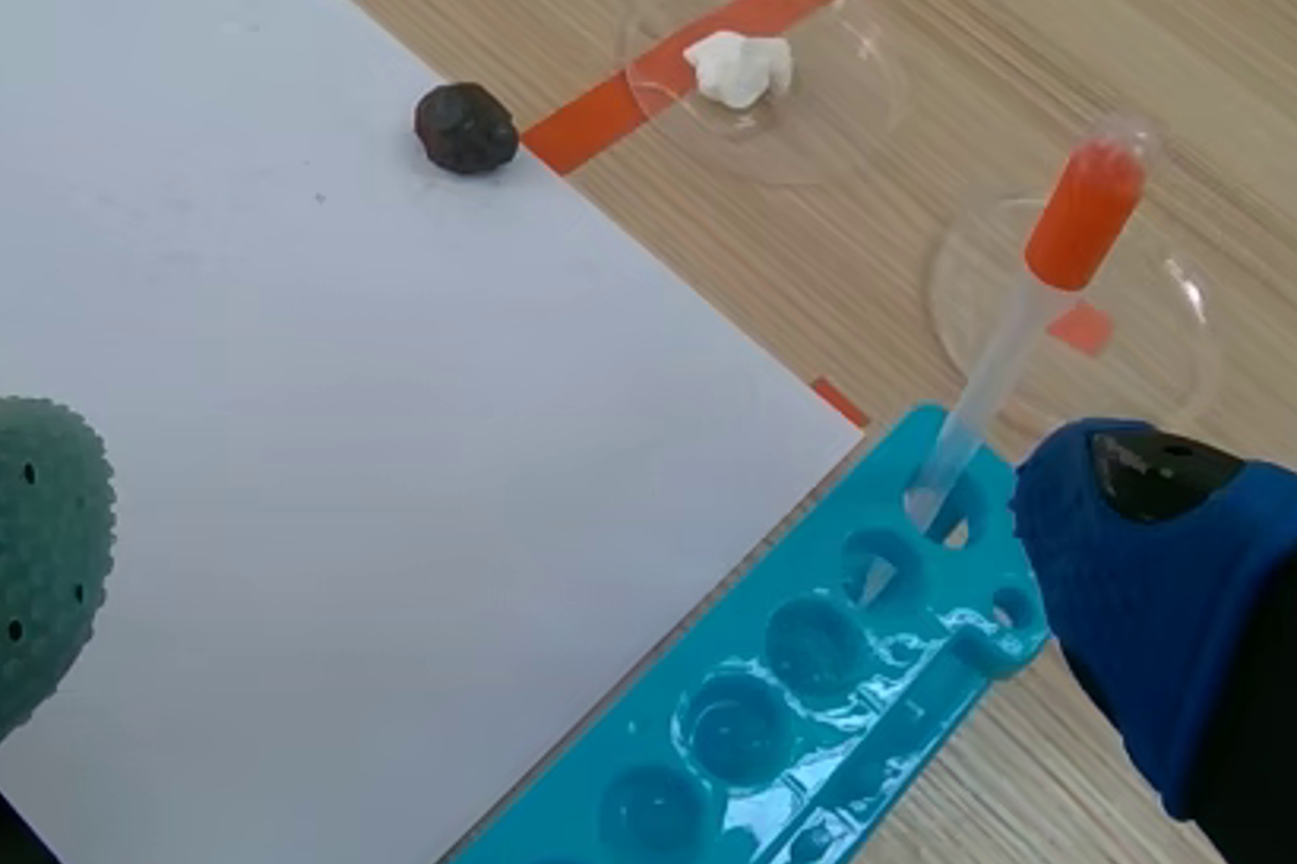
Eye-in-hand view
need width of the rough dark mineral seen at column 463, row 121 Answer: 2.8cm
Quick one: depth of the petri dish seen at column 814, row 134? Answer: 39.9cm
